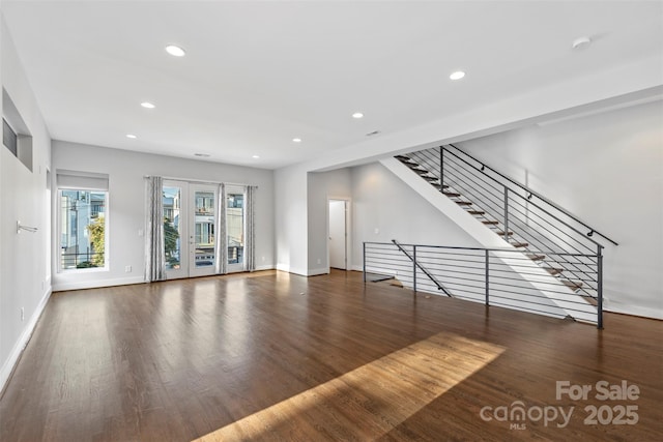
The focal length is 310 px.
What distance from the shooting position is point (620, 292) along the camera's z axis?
4.67 m

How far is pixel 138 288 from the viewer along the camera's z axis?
251 inches

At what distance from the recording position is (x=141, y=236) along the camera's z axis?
6906mm

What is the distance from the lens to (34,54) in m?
2.96

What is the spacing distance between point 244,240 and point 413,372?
6.48 m

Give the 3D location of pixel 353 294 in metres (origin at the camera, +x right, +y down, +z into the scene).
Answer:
(0.41, 1.36, 5.84)

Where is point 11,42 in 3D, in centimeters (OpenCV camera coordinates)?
(-278, -155, 274)

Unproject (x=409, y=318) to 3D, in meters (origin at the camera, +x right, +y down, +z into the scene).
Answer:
(1.09, 1.35, 4.38)

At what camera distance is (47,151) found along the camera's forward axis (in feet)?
17.3

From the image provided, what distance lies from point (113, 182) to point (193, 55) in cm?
496

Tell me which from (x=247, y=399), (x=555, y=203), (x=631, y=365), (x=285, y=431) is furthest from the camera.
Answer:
(x=555, y=203)

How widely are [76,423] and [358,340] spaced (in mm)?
2488

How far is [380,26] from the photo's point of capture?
2.57 meters

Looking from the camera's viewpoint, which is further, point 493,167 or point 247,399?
point 493,167

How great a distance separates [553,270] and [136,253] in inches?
311

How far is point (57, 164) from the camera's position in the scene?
6031 mm

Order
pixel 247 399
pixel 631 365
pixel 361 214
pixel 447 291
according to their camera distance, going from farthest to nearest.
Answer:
1. pixel 361 214
2. pixel 447 291
3. pixel 631 365
4. pixel 247 399

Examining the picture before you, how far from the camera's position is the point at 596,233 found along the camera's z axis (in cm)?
489

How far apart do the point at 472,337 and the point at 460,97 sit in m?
2.92

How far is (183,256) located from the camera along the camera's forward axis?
751 cm

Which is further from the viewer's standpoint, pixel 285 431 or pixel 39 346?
pixel 39 346

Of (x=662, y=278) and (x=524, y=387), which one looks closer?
(x=524, y=387)

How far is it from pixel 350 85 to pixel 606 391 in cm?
368
